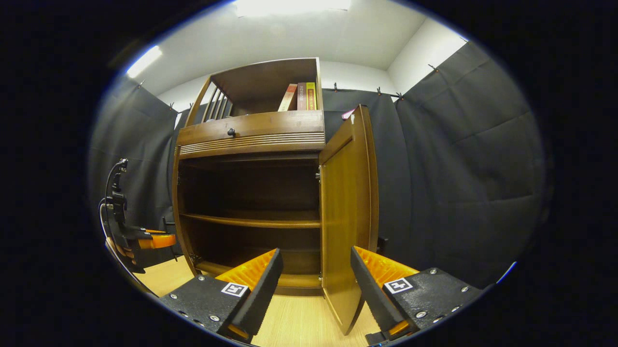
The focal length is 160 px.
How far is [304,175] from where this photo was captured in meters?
0.775

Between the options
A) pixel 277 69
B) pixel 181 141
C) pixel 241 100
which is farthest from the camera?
pixel 241 100

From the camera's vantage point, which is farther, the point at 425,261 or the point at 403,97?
the point at 403,97

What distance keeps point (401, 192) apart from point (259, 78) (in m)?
1.143

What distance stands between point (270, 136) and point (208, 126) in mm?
222

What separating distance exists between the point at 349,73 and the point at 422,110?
124.4cm

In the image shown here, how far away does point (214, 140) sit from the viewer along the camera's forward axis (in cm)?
40.3

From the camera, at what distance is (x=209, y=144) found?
0.400 metres

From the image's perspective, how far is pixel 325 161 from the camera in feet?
1.237

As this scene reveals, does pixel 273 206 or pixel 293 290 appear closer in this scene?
pixel 293 290

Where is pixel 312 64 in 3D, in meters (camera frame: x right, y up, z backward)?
(0.011, 0.595, -0.537)

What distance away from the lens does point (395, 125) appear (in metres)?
0.943

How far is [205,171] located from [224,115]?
46.1cm

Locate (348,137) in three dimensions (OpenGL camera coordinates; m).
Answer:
(0.052, 0.060, -0.198)

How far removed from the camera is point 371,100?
39.00 inches

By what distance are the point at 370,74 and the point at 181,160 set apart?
2.156 metres

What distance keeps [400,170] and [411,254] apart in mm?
665

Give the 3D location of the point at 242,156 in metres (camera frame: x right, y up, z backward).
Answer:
(-0.205, 0.071, -0.434)

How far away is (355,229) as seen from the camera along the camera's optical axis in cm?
18.2

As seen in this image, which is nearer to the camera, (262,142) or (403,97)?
(262,142)

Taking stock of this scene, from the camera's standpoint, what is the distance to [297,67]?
55.8 cm

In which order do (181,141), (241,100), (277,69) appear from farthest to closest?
(241,100), (277,69), (181,141)

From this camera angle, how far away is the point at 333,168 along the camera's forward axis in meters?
0.297
